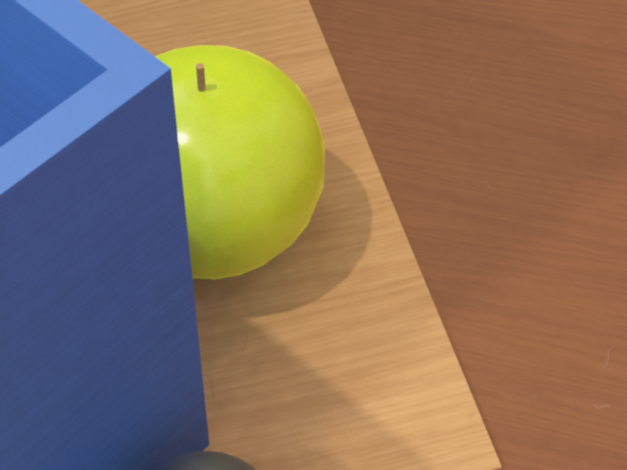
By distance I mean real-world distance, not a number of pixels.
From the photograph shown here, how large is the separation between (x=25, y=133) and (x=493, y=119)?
26.4cm

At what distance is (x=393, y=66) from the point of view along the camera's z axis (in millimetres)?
590

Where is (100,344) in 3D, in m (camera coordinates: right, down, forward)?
(-0.054, 0.028, 0.403)

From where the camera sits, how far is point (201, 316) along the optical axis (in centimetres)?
52.0

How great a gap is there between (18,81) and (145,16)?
0.211 meters

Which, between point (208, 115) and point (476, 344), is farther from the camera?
point (476, 344)

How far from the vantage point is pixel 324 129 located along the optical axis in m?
0.568

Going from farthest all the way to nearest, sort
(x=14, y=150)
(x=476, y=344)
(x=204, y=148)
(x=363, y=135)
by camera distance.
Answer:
(x=363, y=135), (x=476, y=344), (x=204, y=148), (x=14, y=150)

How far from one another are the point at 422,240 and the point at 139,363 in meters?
0.147

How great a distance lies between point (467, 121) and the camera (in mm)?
573

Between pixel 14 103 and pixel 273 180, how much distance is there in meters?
0.102

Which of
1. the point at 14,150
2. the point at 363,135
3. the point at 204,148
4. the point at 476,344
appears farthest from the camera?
the point at 363,135

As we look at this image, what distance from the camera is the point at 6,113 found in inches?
16.33

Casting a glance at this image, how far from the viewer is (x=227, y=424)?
495 millimetres

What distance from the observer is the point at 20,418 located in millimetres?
393

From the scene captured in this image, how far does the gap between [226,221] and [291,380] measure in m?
0.059

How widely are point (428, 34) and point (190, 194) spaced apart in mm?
159

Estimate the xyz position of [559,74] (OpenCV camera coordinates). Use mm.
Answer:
(91, -59, 587)

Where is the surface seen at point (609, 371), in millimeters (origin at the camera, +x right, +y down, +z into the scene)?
(95, 44, 510)

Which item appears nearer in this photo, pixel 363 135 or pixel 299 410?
pixel 299 410

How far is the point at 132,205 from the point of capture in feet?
1.233

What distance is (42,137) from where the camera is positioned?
0.343m

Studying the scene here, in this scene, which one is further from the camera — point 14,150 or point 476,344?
point 476,344
